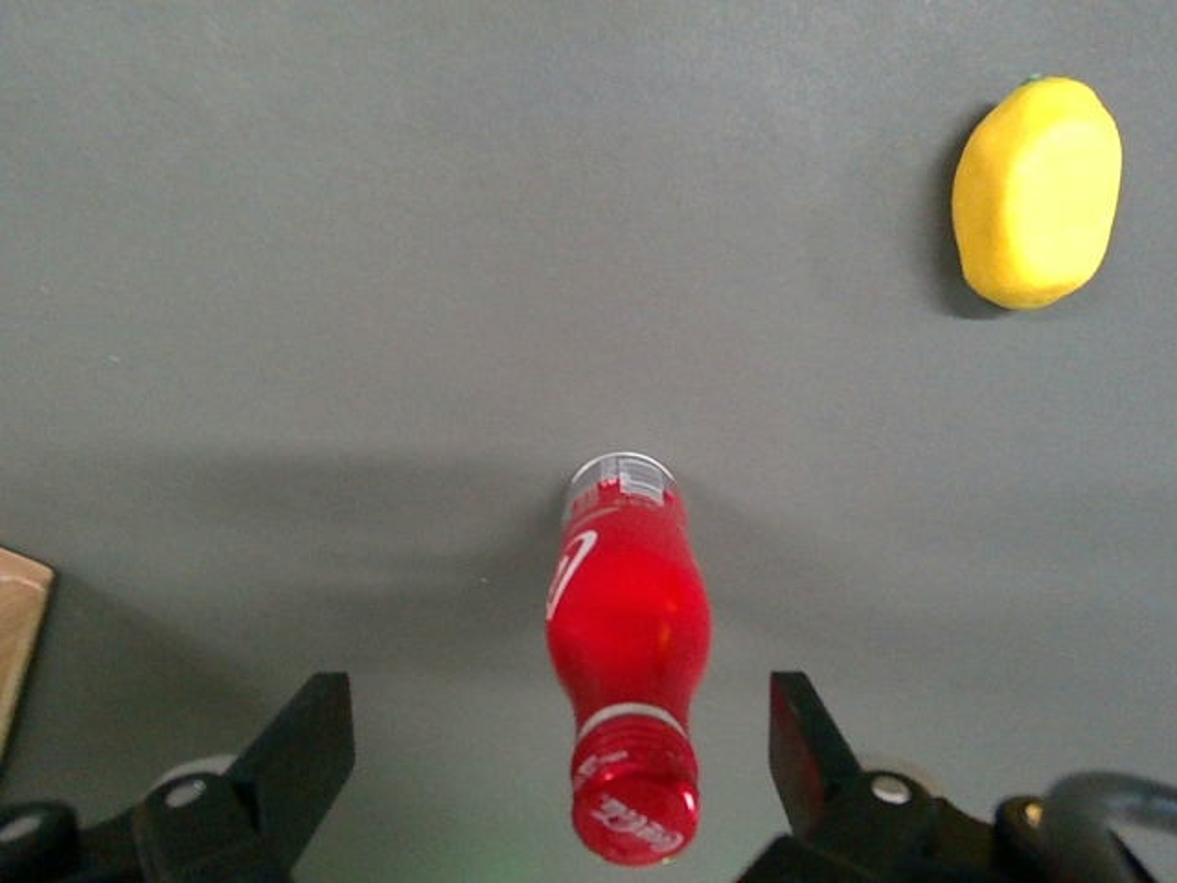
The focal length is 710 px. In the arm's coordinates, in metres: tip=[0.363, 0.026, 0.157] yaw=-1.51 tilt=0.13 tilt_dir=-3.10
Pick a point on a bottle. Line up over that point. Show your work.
Bottle: pixel (628, 619)
Where the gripper would land: (563, 588)
Error right in the image ≈ 0.018 m
Error up in the image ≈ 0.000 m
Image right, in the arm's axes = (cos(yaw), sin(yaw)) = (cos(-1.51), sin(-1.51)) = (0.061, -0.998)
Image up, in the arm's axes = (-sin(yaw), cos(yaw)) = (0.998, 0.061)
Move = error right × image right + error up × image up = 0.018 × (0.061, -0.998) + 0.000 × (0.998, 0.061) = (0.001, -0.018) m
Target = tip + move = (0.363, 0.026) + (0.001, -0.018) = (0.364, 0.008) m
Distance to move = √(0.001² + (-0.018)²) = 0.018 m
Already lined up (within 0.02 m)? 0.018 < 0.02, so yes
